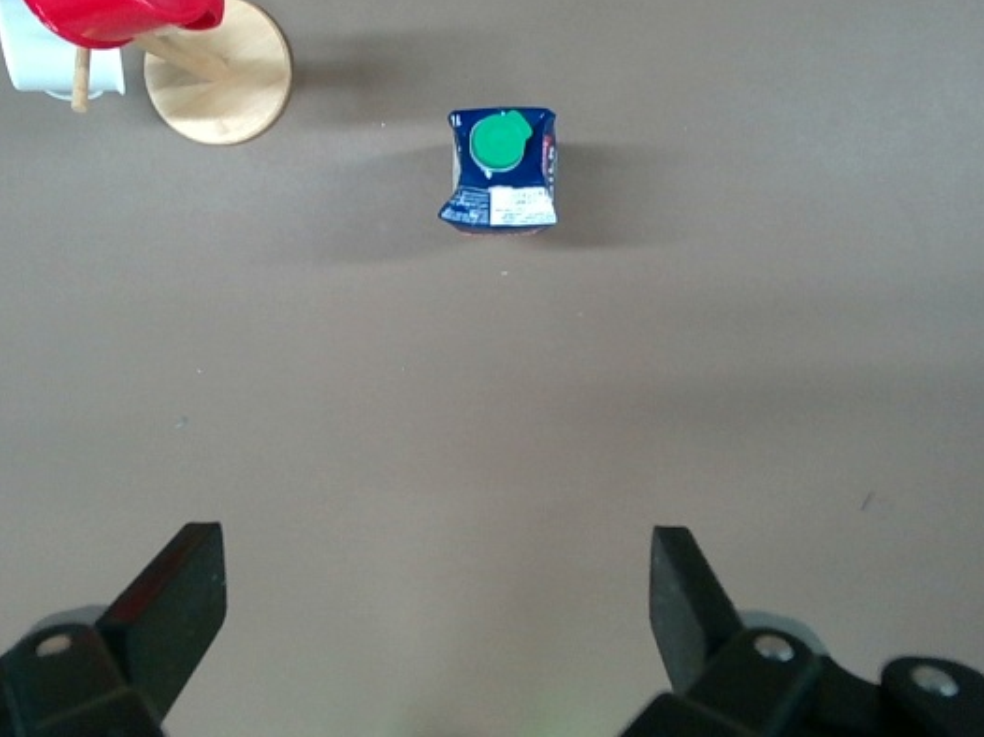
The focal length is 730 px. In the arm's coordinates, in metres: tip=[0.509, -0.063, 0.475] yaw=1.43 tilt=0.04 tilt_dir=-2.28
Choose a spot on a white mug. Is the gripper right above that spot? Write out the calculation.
White mug: pixel (38, 58)
Where the gripper would land: (490, 331)
Error right in the picture ≈ -0.272 m
Error up in the picture ≈ 0.196 m
Picture right, in the arm's axes = (cos(yaw), sin(yaw)) = (cos(1.43), sin(1.43)) = (0.140, 0.990)
Picture up, in the arm's axes = (-sin(yaw), cos(yaw)) = (-0.990, 0.140)
Move = error right · picture right + error up · picture up = -0.272 · (0.140, 0.990) + 0.196 · (-0.990, 0.140) = (-0.232, -0.242) m
New position = tip + move = (0.509, -0.063) + (-0.232, -0.242) = (0.277, -0.305) m
Distance to move = √((-0.232)² + (-0.242)²) = 0.335 m
Lined up (within 0.02 m)? 0.335 ≥ 0.02, so no
